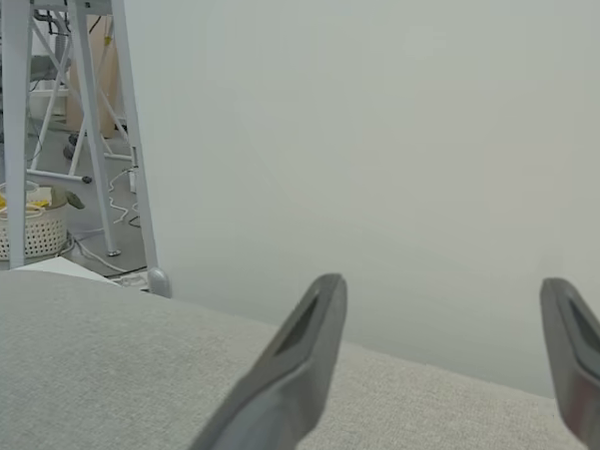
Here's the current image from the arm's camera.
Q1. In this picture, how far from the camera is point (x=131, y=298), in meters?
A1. Around 0.605 m.

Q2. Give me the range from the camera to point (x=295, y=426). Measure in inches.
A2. Around 3.2 in.

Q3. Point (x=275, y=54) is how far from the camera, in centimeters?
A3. Around 68.4 cm.

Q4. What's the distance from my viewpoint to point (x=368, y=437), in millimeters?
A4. Around 351 mm.

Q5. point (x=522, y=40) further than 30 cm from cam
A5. Yes.

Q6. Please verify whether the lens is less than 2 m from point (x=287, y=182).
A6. Yes.

